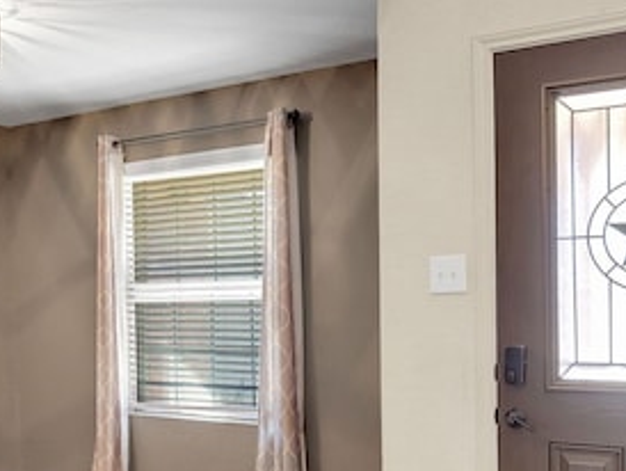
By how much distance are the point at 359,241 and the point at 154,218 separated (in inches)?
57.4

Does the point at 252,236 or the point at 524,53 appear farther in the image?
the point at 252,236

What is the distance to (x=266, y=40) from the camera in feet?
12.1

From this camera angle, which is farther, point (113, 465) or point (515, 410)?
point (113, 465)

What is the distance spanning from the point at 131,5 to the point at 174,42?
0.47 m

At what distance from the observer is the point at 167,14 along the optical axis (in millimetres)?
3323

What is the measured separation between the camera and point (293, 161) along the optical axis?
4111 millimetres

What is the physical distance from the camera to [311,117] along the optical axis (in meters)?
4.16

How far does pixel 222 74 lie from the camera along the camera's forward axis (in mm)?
4231

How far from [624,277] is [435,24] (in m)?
1.07

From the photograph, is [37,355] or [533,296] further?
[37,355]

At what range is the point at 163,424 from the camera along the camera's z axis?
14.8 feet

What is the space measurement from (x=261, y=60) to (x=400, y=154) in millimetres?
1559

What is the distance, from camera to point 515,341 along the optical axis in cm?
246

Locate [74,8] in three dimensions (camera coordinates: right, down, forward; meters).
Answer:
(-0.99, -0.93, 3.23)

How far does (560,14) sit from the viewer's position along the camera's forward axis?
2.46 m

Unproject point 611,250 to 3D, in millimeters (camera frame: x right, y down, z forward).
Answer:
(938, 53, 2362)

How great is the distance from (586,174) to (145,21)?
79.5 inches

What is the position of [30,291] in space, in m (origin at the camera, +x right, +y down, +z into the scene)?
(-1.93, 0.40, 5.12)

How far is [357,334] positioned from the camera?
3958mm

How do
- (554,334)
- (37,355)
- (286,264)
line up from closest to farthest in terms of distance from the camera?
(554,334) < (286,264) < (37,355)

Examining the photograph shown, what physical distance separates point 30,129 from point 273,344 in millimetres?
2455

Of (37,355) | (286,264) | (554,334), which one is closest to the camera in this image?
(554,334)
